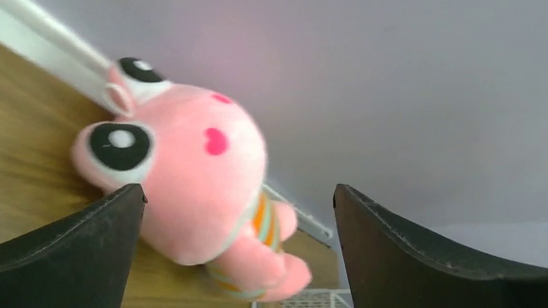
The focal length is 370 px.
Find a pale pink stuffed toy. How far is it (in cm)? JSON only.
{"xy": [182, 140], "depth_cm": 18.1}
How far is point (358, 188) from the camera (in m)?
0.464
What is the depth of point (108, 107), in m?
0.234
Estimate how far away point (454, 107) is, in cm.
29.0
